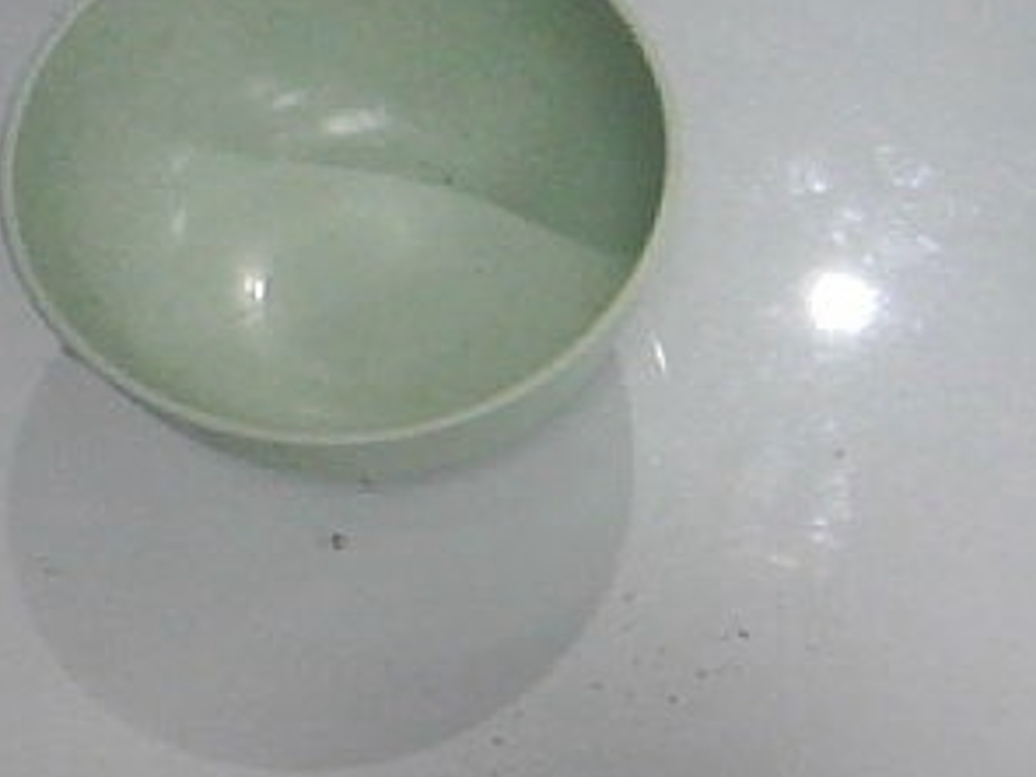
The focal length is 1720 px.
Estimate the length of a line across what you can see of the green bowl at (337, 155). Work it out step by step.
Actual size ≈ 13.0 cm
Edges: (9, 125), (657, 220)
Apparent size = √((657 - 9)² + (220 - 125)²) = 655 px
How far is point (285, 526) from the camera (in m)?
0.379
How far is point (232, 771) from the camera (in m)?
0.357
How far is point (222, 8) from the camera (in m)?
0.375
